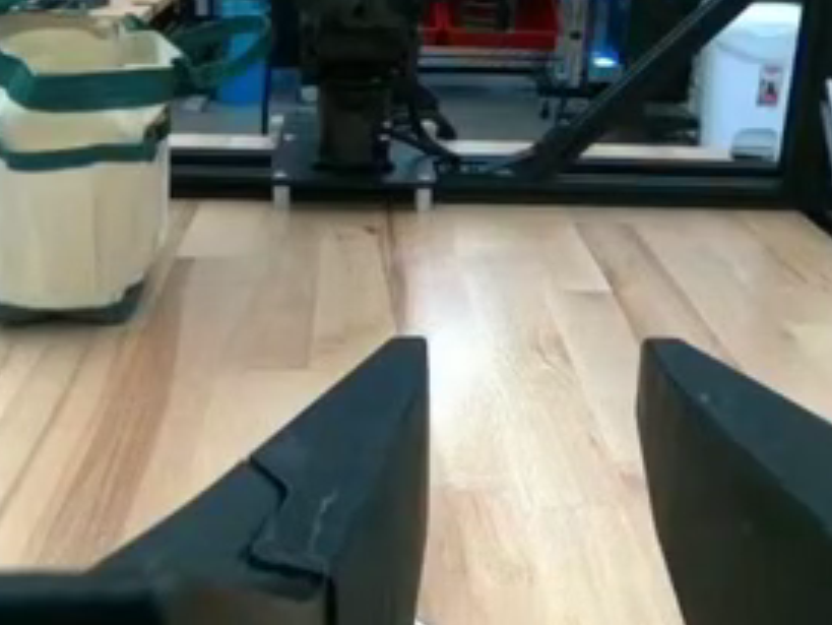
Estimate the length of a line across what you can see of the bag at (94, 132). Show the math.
Actual size: about 16.6 cm
Endpoints: (94, 19), (94, 321)
Size in the image = 321 - 19 = 302 px
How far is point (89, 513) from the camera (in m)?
0.39
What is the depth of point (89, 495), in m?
0.40
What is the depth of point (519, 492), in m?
0.41
